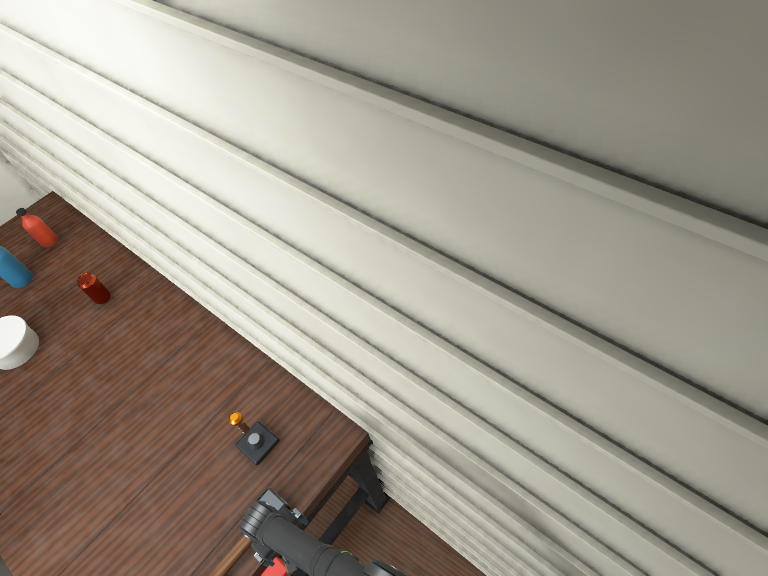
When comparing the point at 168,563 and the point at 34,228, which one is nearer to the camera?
the point at 168,563

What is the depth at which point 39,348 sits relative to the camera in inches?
74.30

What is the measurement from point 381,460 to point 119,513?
0.80m

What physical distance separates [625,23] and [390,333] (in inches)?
24.64

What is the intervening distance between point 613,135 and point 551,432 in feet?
1.62

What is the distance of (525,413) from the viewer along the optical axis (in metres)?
0.73

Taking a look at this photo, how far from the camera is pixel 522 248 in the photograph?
482 millimetres

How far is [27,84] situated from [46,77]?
0.22 meters

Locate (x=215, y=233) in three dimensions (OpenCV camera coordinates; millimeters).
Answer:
(-368, -119, 1125)

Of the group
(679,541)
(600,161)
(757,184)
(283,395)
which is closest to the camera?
(757,184)

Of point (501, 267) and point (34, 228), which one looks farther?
point (34, 228)

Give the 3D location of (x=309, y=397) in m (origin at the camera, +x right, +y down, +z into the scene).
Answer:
(-0.238, 0.350, 1.651)

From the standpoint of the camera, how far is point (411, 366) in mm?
905

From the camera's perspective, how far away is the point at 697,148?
0.31 m

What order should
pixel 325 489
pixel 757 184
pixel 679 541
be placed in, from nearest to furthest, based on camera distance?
pixel 757 184
pixel 679 541
pixel 325 489

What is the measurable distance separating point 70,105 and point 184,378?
0.92m

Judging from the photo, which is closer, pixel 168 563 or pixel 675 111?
pixel 675 111

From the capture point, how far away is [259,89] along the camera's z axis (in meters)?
0.59

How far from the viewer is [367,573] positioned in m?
0.83

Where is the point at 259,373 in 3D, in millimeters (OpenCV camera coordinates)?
(-416, 286, 1723)

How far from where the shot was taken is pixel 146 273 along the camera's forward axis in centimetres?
204.4

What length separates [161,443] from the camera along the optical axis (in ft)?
5.30

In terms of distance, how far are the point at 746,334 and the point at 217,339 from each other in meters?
1.68
